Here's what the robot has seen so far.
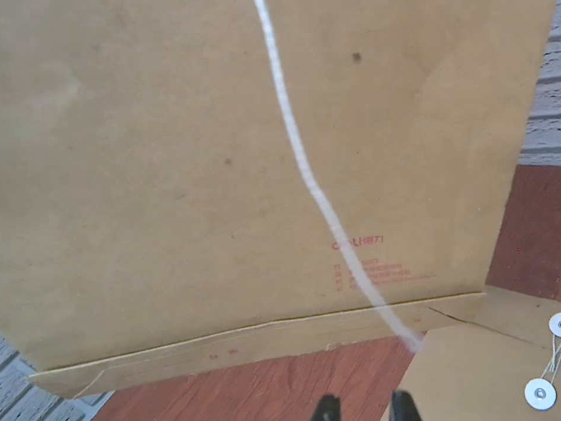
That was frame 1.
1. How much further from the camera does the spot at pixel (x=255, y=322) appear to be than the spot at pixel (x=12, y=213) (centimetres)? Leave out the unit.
4.6
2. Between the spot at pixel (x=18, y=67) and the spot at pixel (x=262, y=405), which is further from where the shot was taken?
spot at pixel (x=262, y=405)
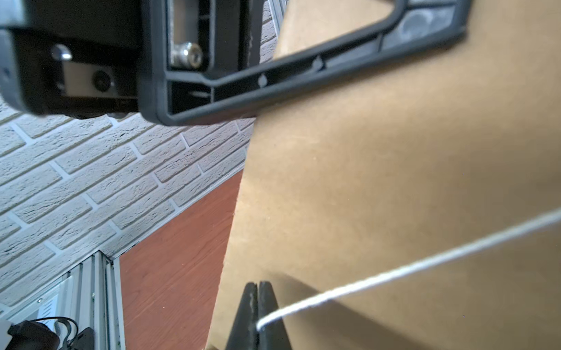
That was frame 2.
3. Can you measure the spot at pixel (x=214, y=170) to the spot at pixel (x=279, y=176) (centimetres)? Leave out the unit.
62.7
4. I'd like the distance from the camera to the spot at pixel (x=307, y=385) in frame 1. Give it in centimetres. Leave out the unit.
43.5
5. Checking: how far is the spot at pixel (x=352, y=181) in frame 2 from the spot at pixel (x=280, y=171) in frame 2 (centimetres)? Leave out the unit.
2.6
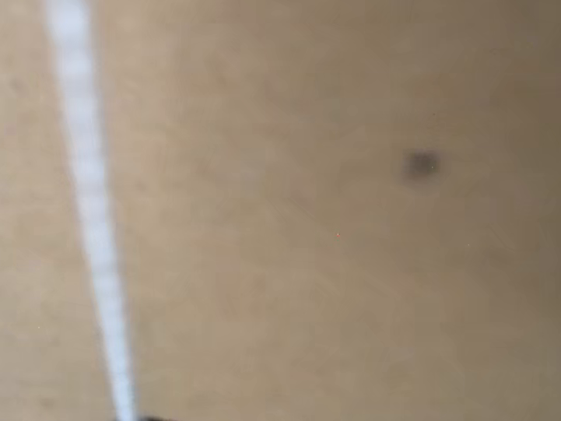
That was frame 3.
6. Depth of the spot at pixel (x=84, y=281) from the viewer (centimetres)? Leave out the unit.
7.0
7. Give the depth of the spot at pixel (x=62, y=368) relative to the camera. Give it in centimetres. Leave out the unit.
8.6
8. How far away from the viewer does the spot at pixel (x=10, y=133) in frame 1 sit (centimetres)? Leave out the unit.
17.5
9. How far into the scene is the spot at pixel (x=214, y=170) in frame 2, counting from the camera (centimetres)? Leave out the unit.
68.4
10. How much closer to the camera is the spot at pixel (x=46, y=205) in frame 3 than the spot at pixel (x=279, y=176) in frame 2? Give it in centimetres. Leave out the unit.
3.1
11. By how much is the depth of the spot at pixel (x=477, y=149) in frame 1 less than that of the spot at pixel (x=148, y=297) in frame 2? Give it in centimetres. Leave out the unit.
25.1
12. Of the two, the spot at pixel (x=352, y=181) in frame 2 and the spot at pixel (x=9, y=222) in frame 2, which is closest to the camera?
spot at pixel (x=352, y=181) in frame 2
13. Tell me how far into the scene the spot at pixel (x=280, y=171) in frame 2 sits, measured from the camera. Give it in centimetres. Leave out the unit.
9.0
